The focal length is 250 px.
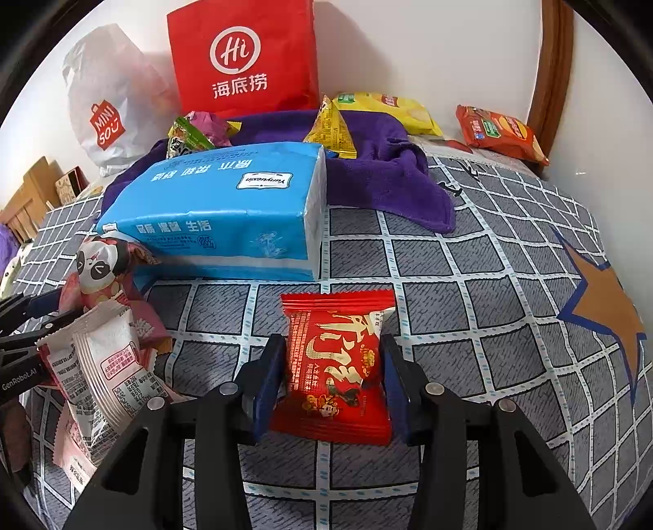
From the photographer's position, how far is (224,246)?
124 millimetres

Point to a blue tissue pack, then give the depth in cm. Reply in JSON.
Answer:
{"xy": [229, 208], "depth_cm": 10.8}

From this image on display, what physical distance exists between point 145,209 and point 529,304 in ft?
0.816

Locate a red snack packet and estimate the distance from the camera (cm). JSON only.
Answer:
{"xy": [336, 367], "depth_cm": 9.6}

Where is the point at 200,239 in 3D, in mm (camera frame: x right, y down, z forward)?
(-70, -20, 121)

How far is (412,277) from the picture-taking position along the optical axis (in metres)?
0.149

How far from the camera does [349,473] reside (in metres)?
0.078

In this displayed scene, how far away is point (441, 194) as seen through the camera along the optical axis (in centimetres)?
18.0

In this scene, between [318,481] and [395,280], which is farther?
[395,280]

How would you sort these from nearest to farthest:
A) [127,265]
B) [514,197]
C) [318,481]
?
[318,481] → [127,265] → [514,197]

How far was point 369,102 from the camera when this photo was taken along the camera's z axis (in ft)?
1.054

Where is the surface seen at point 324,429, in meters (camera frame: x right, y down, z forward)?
(-0.003, 0.061, 0.089)

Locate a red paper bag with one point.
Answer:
[244,56]

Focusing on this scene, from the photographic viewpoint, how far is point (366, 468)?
0.261ft

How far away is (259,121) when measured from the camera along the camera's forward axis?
31.6cm

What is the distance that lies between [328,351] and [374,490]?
0.064m

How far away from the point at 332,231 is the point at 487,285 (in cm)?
11.4

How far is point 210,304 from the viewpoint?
138mm

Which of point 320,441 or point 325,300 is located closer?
point 320,441

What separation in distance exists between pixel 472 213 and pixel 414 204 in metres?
0.056
